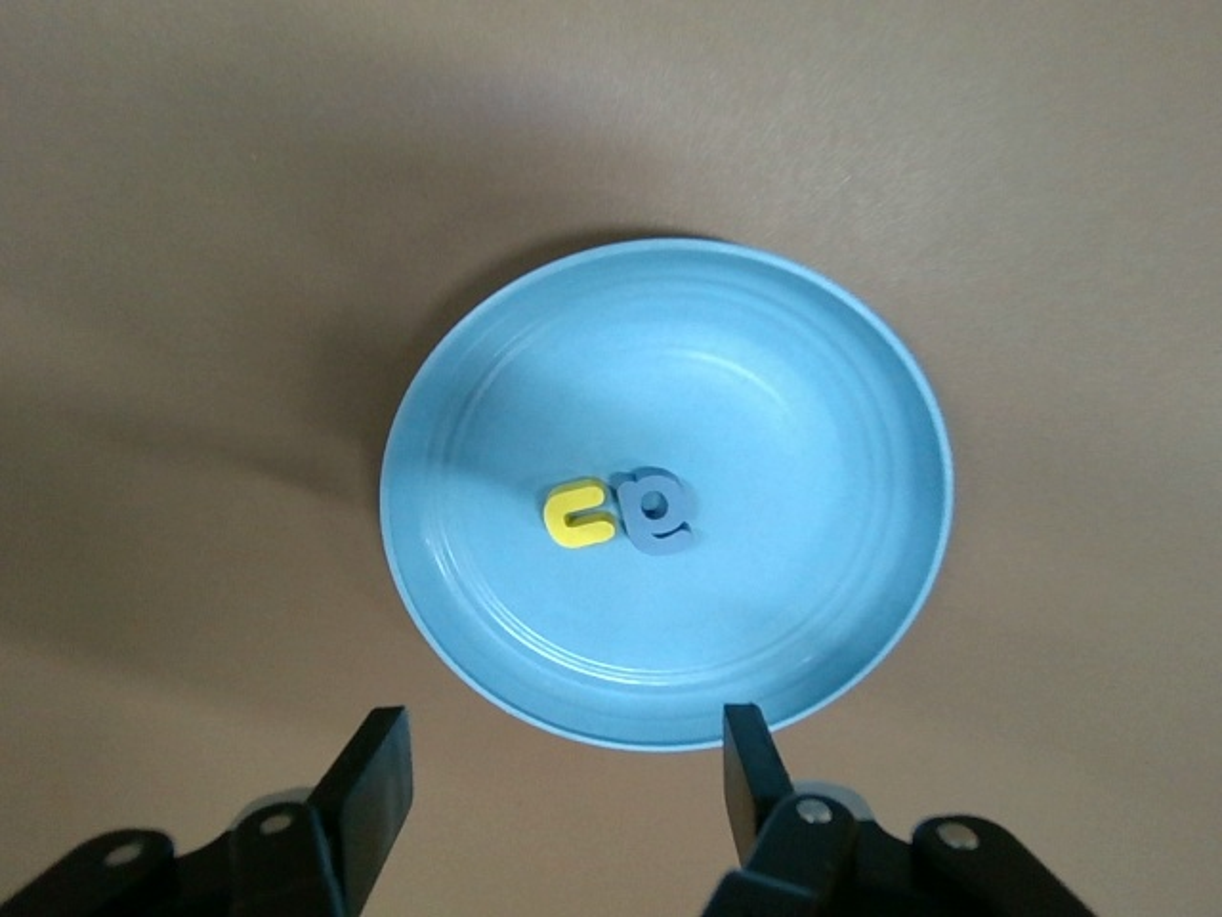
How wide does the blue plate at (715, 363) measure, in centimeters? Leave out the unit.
19.6

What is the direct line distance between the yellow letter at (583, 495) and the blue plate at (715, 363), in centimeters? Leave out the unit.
6.6

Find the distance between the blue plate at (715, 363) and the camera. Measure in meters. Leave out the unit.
0.254

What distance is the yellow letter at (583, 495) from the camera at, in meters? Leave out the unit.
0.268

